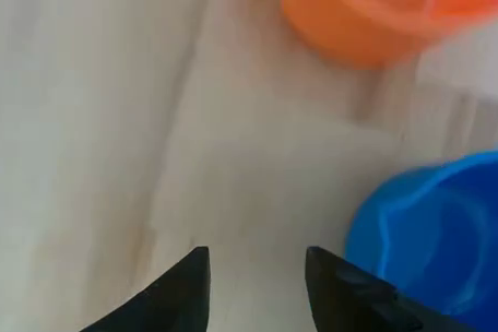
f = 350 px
gripper lateral delta to the light blue cup at x=465, y=234	right 9 centimetres
wrist-cam end effector alignment to the orange cup at x=366, y=33	right 4 centimetres / up 7 centimetres
the orange cup at x=366, y=33 distance from viewpoint	12 centimetres
fingertip plane to the light blue cup at x=465, y=234	4 centimetres
